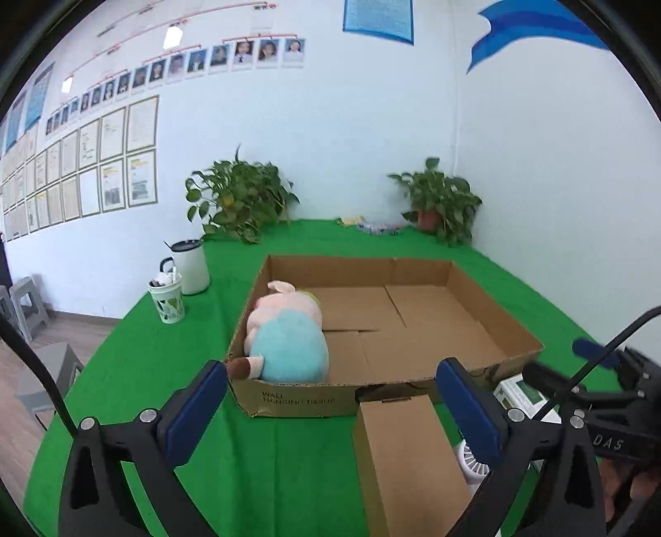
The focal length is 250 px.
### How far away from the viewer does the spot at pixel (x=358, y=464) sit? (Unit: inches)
The camera depth at the spot at pixel (x=358, y=464) is 8.6 inches.

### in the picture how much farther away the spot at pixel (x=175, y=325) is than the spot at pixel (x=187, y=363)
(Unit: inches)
Along the depth axis, the spot at pixel (x=175, y=325) lies beyond the spot at pixel (x=187, y=363) by 3.2 inches.

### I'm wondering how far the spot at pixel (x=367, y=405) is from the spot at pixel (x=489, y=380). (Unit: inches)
The vector from the spot at pixel (x=489, y=380) to the spot at pixel (x=367, y=405) has a length of 7.7 inches.

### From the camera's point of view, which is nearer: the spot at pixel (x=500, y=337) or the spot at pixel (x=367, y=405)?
Weighing the spot at pixel (x=500, y=337) against the spot at pixel (x=367, y=405) for camera distance, the nearer is the spot at pixel (x=367, y=405).

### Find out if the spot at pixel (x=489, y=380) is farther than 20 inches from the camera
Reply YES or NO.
NO

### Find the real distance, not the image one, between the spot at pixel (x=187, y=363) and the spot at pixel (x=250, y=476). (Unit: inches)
The real-world distance between the spot at pixel (x=187, y=363) and the spot at pixel (x=250, y=476) is approximately 8.3 inches.

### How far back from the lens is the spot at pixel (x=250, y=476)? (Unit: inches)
In this image, the depth of the spot at pixel (x=250, y=476) is roughly 7.7 inches.

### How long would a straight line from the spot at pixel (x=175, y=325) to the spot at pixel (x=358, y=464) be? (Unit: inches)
Taking depth into account, the spot at pixel (x=175, y=325) and the spot at pixel (x=358, y=464) are 15.7 inches apart.

